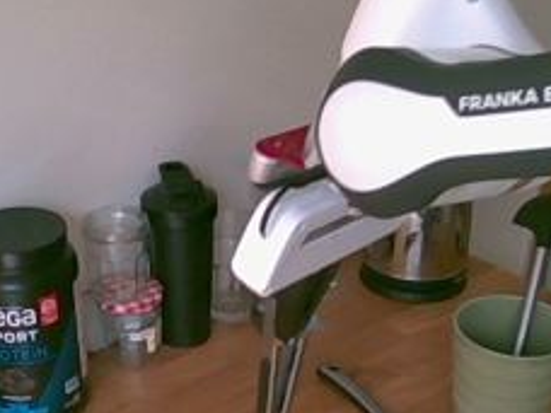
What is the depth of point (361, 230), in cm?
77.3
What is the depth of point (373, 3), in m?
0.642
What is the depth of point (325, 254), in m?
0.751
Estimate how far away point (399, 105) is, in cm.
53.8
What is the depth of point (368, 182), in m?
0.560
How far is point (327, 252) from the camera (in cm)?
75.2
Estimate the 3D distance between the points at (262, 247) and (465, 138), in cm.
21.2
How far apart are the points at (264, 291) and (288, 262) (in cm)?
2.8
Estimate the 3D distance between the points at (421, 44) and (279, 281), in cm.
19.7
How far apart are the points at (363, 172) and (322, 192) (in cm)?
15.4
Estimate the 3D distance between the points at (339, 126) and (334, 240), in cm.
19.2
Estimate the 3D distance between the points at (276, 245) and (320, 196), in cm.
5.2
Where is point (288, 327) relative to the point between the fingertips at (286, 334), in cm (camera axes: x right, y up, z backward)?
0.0, 0.7, 1.9
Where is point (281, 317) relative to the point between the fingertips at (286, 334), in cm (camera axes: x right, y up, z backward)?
-0.6, 1.5, 1.8
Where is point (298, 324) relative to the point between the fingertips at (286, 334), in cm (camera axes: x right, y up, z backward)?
0.8, 0.9, 2.5
